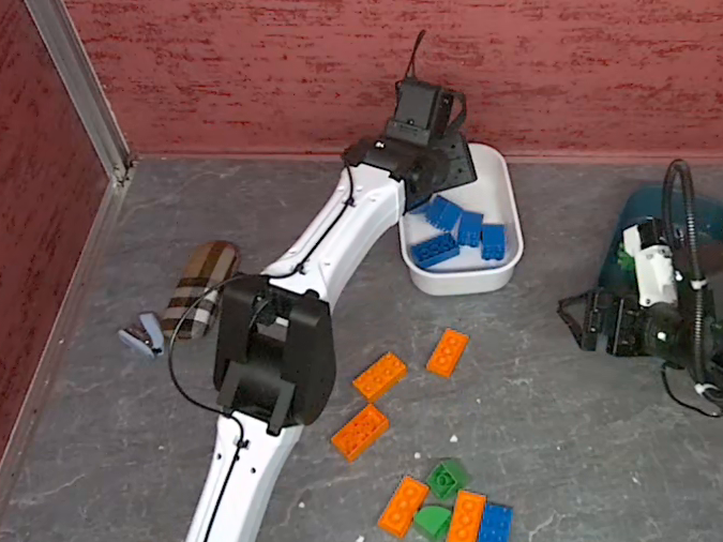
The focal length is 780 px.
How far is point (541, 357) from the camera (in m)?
1.020
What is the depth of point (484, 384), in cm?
99.3
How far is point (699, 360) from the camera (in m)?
0.696
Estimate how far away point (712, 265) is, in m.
0.707
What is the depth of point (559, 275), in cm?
110.8
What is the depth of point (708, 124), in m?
1.207
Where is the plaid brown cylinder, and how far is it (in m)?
(216, 264), 1.069 m
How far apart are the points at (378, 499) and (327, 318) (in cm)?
32.9
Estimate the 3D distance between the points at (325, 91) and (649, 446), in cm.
68.3
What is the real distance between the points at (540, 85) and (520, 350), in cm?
39.8
